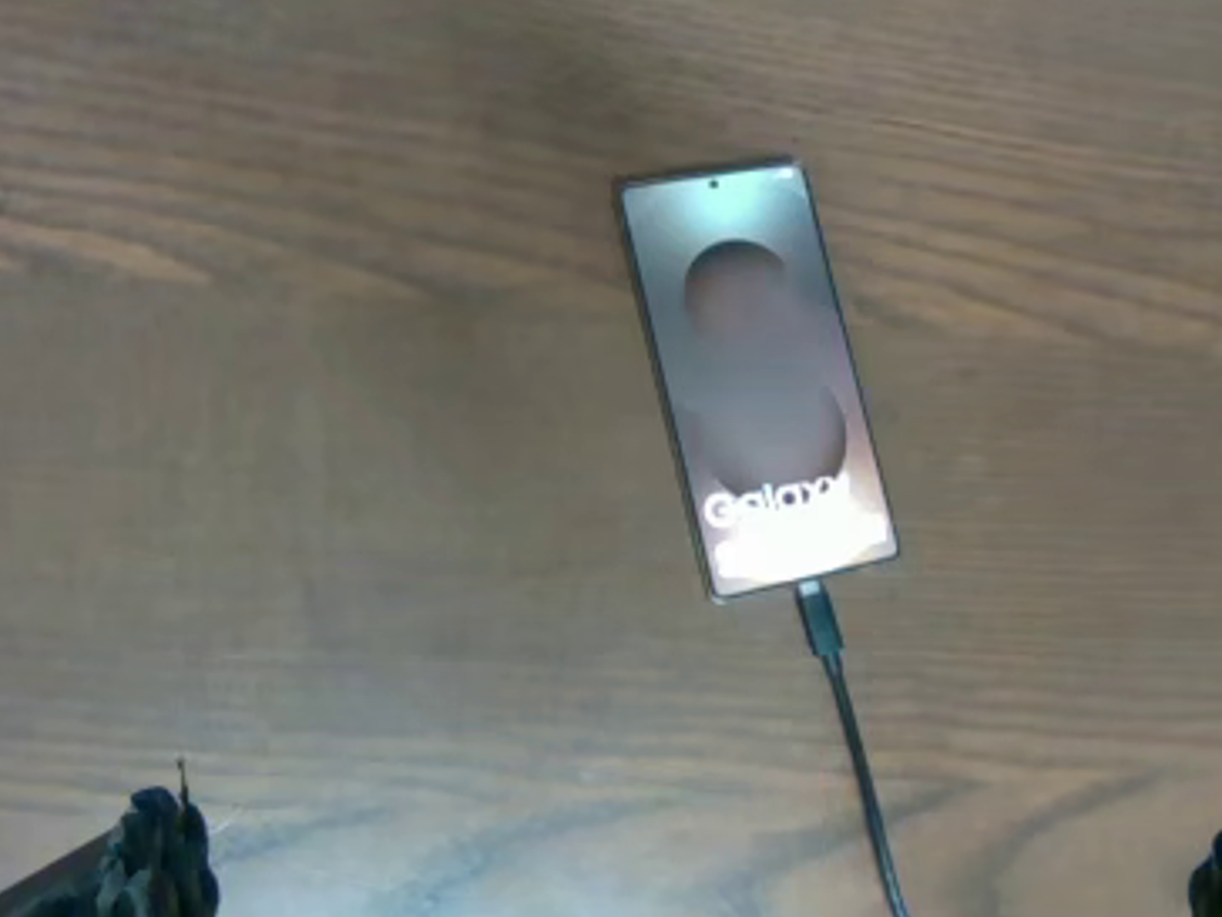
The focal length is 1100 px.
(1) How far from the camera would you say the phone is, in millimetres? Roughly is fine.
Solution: 421 millimeters
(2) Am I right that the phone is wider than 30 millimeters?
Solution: yes
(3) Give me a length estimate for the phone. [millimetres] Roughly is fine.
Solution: 162 millimeters
